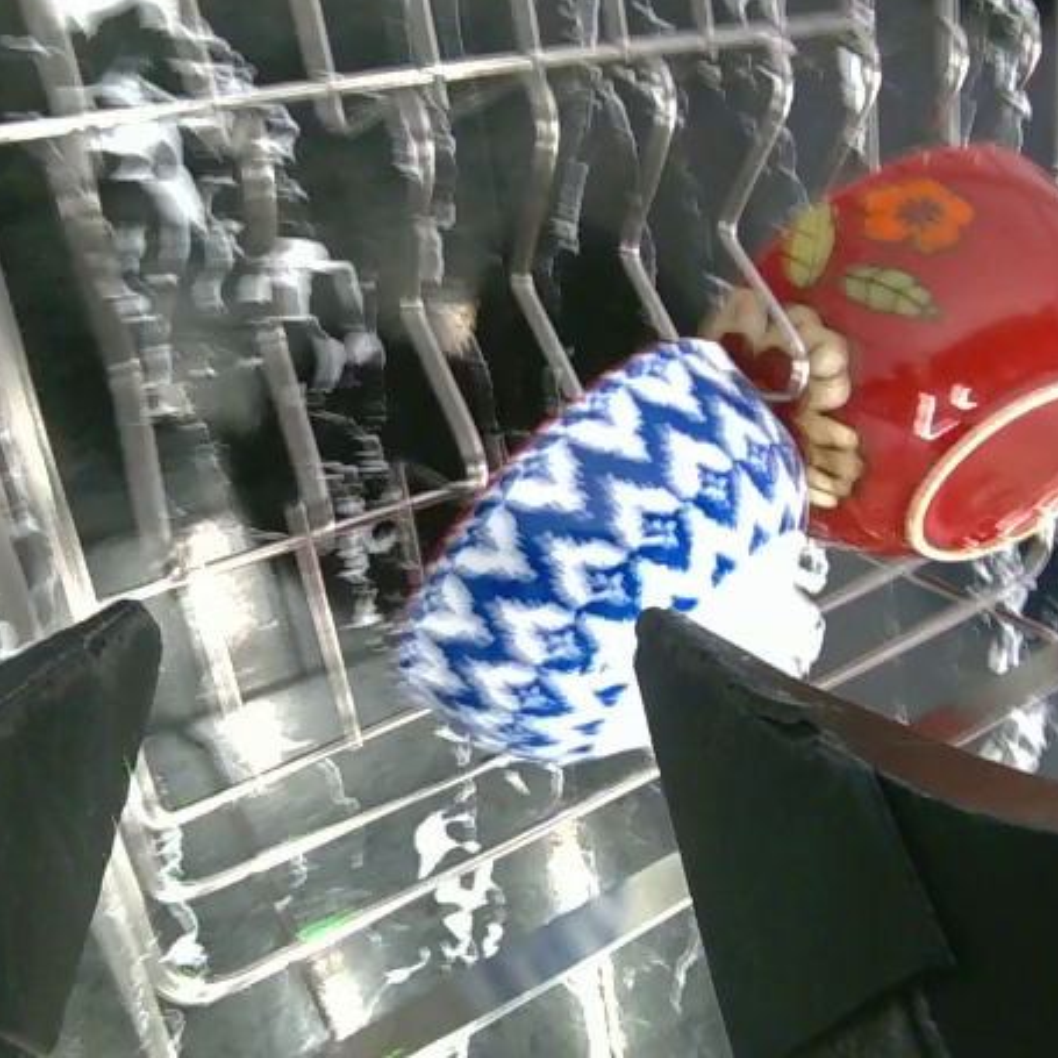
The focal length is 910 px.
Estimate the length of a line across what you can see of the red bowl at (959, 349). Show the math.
True span ≈ 10.5 cm
Opposite edges: (919, 153), (1004, 544)
Span in pixels = √((1004 − 919)² + (544 − 153)²) = 400 px
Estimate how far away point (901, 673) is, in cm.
40.1
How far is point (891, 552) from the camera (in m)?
0.24
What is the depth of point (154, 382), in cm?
24.1
